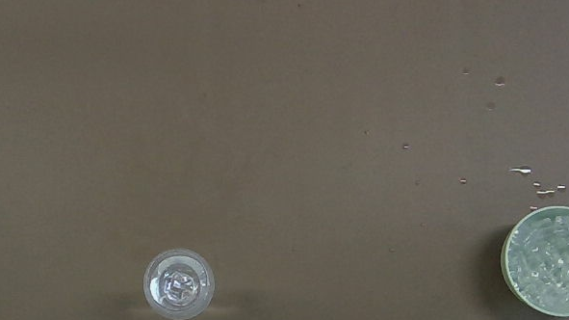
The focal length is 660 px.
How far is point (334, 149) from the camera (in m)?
0.873
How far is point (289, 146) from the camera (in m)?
0.875
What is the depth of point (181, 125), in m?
0.877
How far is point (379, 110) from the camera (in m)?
0.878
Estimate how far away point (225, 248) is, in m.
0.854
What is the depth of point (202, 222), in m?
0.859
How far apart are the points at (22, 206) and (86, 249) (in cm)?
10.2
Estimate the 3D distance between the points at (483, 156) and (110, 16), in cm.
53.4
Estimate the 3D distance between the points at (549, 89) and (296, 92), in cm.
33.9
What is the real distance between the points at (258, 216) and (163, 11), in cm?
30.8
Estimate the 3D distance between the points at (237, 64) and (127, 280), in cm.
32.5
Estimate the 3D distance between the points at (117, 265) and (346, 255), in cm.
29.6
